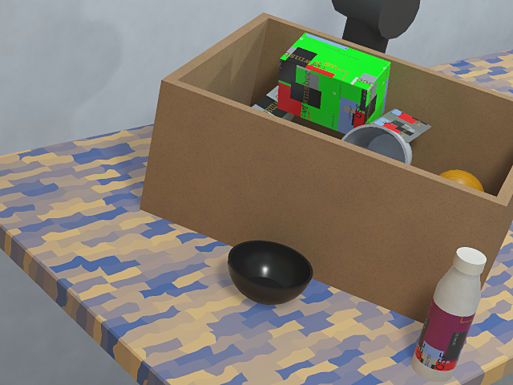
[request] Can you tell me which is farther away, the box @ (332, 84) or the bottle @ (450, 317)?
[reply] the box
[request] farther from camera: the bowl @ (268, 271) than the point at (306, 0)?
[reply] no
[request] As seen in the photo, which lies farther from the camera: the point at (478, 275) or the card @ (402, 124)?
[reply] the card @ (402, 124)
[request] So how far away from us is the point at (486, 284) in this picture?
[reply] 1.31 m
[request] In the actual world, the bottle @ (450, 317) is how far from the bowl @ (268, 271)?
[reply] 0.23 m
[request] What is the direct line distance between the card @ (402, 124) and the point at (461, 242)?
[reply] 0.25 m
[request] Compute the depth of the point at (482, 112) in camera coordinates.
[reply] 1.39 m
